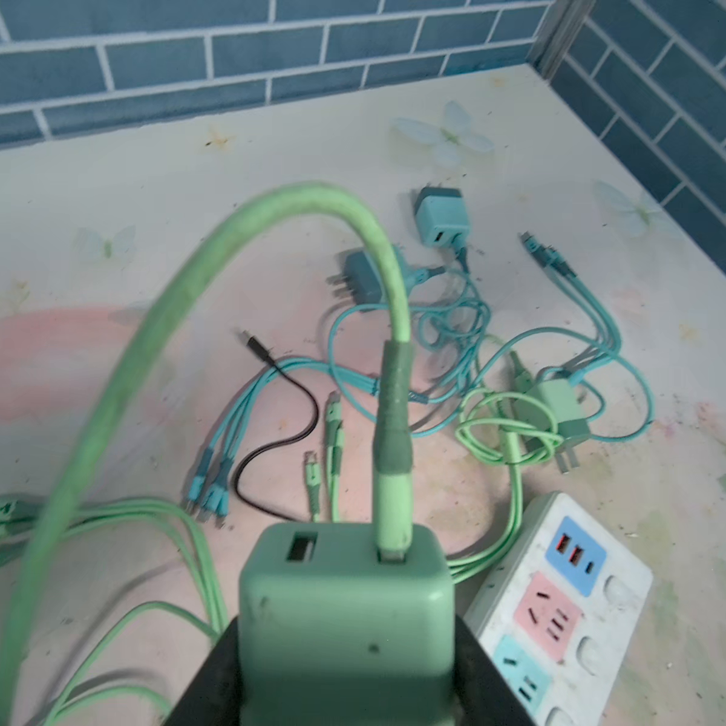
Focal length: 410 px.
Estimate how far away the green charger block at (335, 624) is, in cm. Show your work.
True size ≈ 3.8 cm
Edge pixels: (239, 624), (454, 624)
Apparent size = 454 - 239 = 215 px
Depth = focal length × true size / apparent size = 410 × 3.8 / 215 = 7.2 cm
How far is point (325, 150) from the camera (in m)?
0.41
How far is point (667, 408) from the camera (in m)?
0.36
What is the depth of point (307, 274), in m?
0.34
